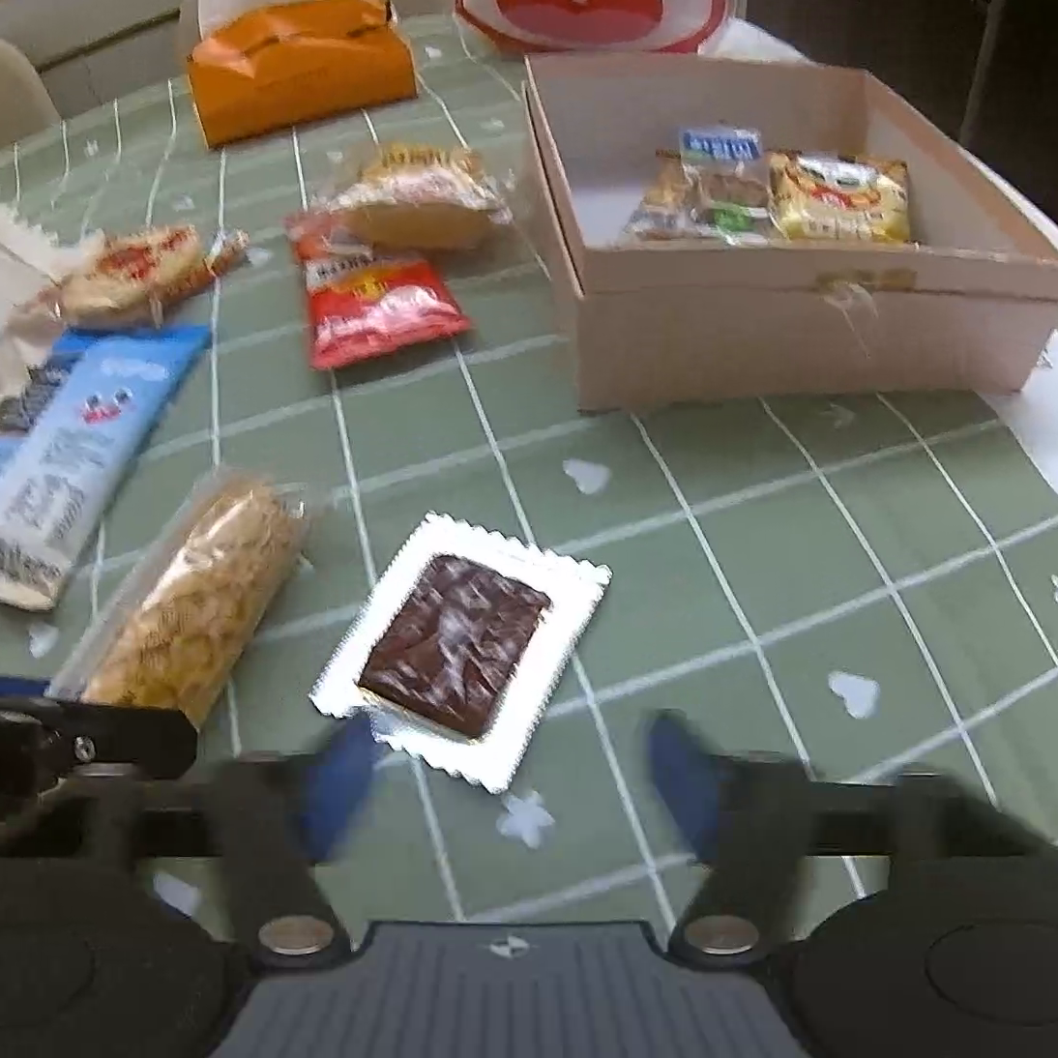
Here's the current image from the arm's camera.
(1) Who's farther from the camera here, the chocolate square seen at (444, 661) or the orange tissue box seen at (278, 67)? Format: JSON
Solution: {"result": "orange tissue box"}
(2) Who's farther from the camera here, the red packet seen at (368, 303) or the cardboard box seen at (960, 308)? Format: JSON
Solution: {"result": "red packet"}
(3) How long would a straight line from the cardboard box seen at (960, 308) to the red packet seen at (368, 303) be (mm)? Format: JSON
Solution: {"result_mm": 231}
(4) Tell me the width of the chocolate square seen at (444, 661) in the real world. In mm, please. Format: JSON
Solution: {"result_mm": 38}
